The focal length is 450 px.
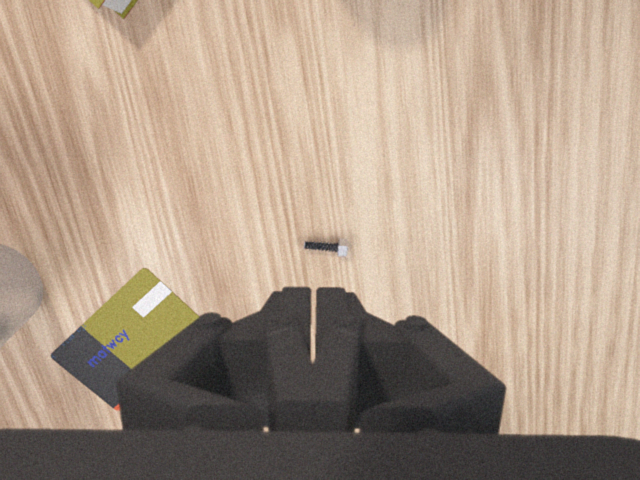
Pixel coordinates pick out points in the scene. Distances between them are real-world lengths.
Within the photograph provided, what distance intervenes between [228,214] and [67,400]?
160 mm

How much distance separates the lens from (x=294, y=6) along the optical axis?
0.214 metres

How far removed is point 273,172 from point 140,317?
116mm

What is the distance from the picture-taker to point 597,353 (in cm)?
27.1

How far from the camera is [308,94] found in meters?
0.226

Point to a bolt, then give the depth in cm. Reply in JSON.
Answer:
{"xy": [328, 246], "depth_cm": 24.3}

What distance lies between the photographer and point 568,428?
0.942 ft

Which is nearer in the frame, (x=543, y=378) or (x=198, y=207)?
(x=198, y=207)

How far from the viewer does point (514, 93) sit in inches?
8.90

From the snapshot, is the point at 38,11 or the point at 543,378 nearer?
the point at 38,11

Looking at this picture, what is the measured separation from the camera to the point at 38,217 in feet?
0.801

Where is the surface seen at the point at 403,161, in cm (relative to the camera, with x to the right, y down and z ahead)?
(4.4, -4.1, 23.6)

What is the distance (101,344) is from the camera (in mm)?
267

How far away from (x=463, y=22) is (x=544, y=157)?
0.081m

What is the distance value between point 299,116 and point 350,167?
37 millimetres

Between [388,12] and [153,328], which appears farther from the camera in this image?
[153,328]

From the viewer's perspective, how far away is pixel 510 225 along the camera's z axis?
0.247 metres

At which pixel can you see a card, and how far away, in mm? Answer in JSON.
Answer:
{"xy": [123, 334], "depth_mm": 265}

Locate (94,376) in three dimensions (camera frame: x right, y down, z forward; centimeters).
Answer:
(-13.7, 8.3, 27.3)
